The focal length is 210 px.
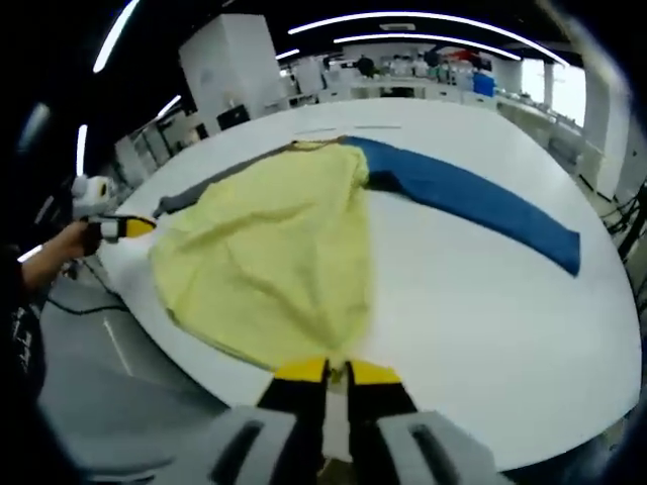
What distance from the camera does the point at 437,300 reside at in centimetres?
14.6

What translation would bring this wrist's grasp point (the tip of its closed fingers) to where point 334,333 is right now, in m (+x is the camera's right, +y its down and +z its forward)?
(-0.011, -0.010, 0.000)

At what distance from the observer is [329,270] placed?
0.518ft

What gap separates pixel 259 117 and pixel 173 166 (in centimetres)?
193.1

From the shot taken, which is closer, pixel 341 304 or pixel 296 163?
pixel 341 304

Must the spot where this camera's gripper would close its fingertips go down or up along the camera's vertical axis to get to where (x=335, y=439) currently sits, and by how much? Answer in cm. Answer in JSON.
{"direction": "down", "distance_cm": 5.4}

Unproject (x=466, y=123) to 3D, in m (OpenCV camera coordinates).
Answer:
(0.384, -0.396, 0.429)

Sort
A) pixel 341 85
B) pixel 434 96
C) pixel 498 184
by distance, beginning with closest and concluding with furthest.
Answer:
pixel 498 184 → pixel 434 96 → pixel 341 85

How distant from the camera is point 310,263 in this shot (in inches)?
6.49

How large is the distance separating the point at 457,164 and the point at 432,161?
44mm

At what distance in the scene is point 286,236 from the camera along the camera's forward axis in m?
0.197

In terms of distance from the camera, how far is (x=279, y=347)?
5.29 inches

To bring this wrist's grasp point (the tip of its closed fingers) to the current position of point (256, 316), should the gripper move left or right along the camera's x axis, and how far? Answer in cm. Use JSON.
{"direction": "left", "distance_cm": 7.0}

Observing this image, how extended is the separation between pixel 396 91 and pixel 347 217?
5240 mm

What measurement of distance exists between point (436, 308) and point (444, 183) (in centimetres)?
18.2

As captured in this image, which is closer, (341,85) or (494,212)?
(494,212)

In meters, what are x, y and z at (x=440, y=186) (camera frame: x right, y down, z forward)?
(0.136, -0.095, 0.236)

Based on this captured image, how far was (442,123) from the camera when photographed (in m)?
0.430

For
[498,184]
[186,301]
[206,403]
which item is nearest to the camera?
[206,403]

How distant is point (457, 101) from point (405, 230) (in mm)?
2396

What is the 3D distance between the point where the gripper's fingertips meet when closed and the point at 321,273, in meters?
0.057

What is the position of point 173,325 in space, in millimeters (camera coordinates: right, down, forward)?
(-173, 71, 175)

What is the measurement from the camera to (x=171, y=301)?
169 millimetres

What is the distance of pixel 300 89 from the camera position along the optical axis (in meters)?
1.919

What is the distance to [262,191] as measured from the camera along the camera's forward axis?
0.259m

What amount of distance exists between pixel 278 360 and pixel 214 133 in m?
3.585
